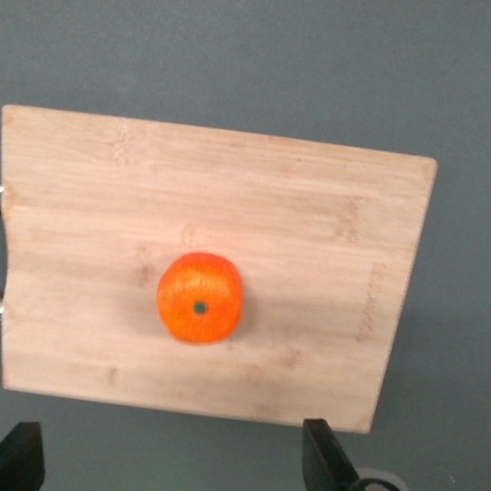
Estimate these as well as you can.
At the same distance, could all of the orange near column 200, row 288 be captured in a frame sized to just contain the board near column 110, row 196? Format: JSON
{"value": "yes"}
Should the robot plan a narrower path for the orange near column 200, row 288 than for the board near column 110, row 196? Format: JSON
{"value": "yes"}
